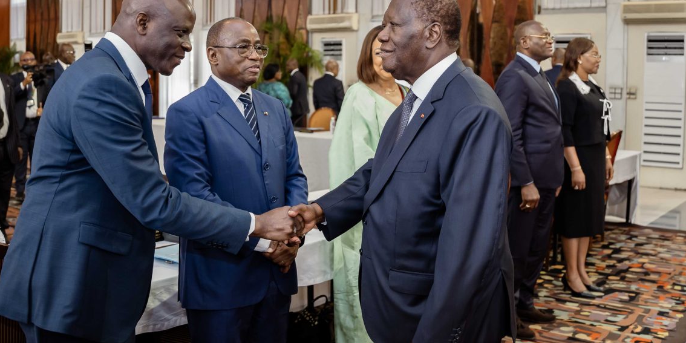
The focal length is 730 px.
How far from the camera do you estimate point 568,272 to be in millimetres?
5164

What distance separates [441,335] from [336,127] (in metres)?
1.78

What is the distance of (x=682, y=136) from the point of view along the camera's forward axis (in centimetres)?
1042

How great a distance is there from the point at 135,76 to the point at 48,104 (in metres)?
0.24

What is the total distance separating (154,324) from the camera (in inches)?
107

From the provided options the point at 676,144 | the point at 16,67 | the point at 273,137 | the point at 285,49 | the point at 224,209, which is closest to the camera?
the point at 224,209

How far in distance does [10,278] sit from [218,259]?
695 millimetres

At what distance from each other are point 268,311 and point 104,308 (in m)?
0.72

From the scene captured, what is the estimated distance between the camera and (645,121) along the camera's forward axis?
34.9 ft

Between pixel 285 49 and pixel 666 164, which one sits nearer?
pixel 666 164

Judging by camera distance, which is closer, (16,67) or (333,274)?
(333,274)

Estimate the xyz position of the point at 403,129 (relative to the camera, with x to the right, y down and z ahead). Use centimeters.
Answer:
(17, -12, 205)

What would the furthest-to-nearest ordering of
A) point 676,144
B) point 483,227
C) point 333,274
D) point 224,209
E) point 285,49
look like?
point 285,49 → point 676,144 → point 333,274 → point 224,209 → point 483,227

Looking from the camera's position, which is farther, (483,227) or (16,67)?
(16,67)

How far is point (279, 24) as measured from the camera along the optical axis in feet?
47.9

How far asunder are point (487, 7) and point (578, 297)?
7.54 m

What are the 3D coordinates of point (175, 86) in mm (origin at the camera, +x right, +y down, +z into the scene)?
(-3839, -1944, 16766)

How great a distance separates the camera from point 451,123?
1.84 metres

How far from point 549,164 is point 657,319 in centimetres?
127

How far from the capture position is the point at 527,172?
413 cm

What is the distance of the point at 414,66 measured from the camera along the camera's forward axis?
6.59ft

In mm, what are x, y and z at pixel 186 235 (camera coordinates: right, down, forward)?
(-464, 190, 2168)

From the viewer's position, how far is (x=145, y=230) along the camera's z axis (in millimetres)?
2078
